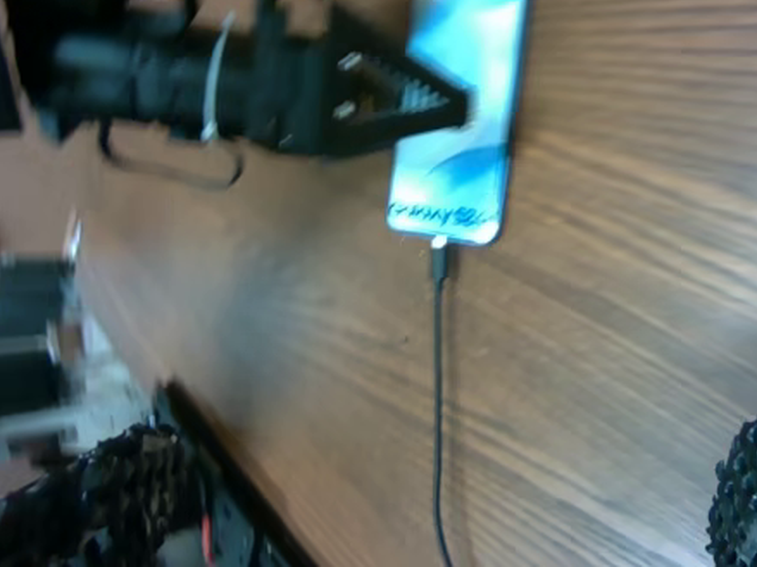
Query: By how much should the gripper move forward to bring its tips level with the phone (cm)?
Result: 25.9 cm.
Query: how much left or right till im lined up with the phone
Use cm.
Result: Left by 0.7 cm.
